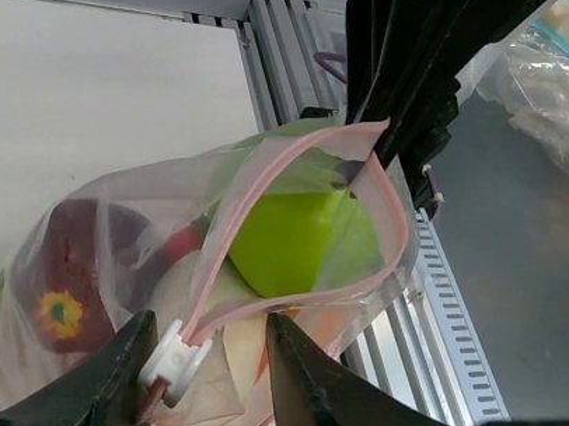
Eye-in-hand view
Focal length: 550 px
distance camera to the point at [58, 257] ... 228mm
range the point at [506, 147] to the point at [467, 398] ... 360mm
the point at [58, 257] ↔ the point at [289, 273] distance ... 101mm
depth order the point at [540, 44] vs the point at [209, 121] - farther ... the point at [540, 44]
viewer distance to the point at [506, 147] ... 716mm
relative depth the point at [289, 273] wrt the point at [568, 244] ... -412mm
